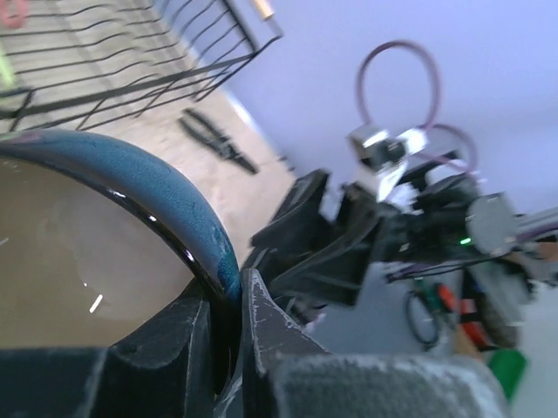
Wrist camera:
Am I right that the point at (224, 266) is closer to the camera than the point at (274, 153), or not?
yep
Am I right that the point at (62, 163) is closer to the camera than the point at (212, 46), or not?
yep
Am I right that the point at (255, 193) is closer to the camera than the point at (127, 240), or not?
nope
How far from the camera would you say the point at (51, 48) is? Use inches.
20 inches
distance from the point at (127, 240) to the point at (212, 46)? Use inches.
27 inches
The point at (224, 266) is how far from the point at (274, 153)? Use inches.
27 inches
